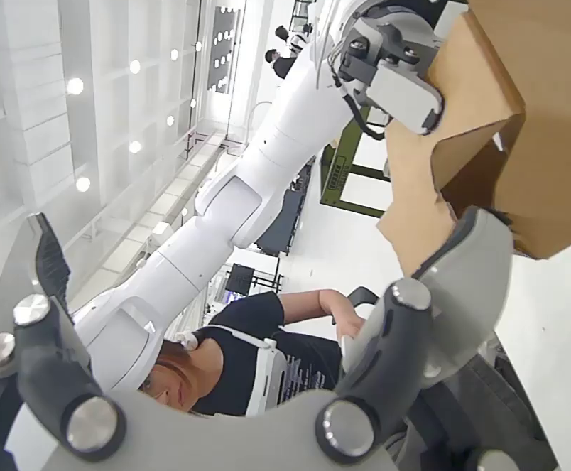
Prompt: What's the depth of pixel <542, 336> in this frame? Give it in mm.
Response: About 413 millimeters.

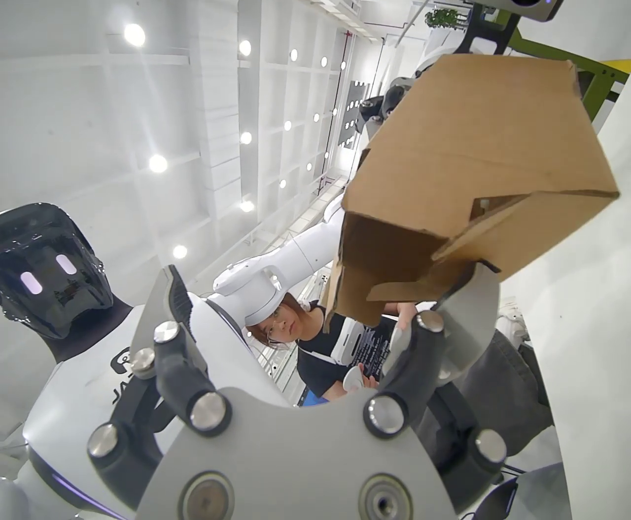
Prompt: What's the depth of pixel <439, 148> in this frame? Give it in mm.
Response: About 81 millimeters.

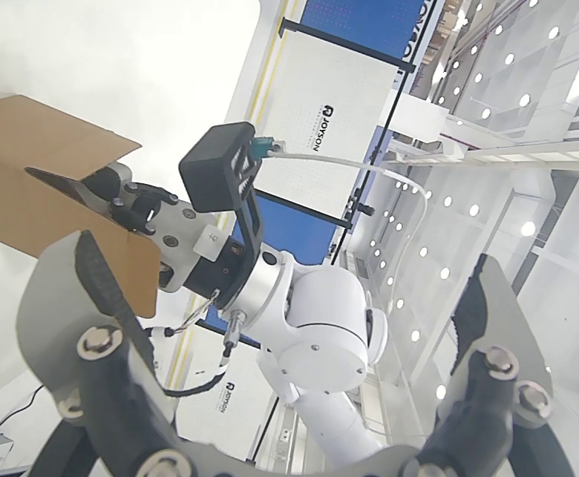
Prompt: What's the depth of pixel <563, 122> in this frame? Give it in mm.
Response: About 4534 millimeters.

